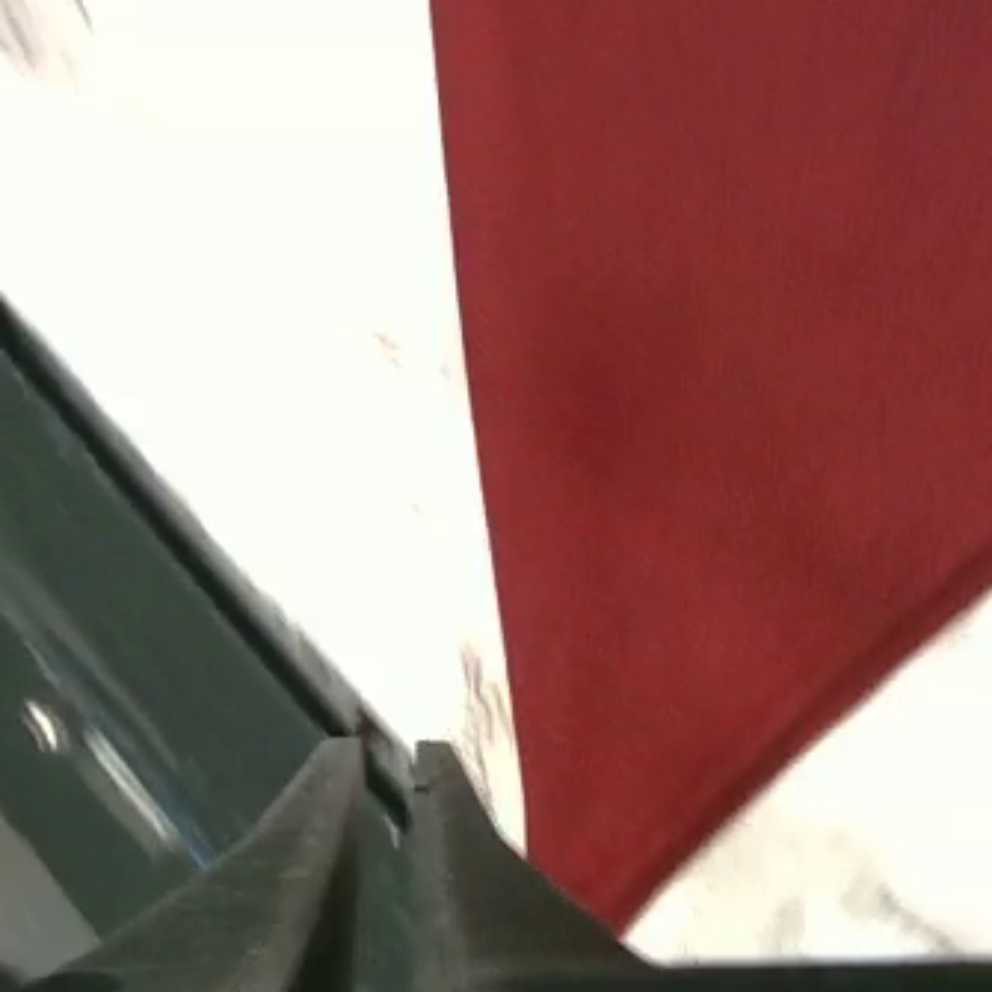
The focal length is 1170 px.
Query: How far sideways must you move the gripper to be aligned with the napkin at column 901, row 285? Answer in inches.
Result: 3.0 inches right
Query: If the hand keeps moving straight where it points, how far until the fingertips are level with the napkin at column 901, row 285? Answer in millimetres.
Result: 65 millimetres
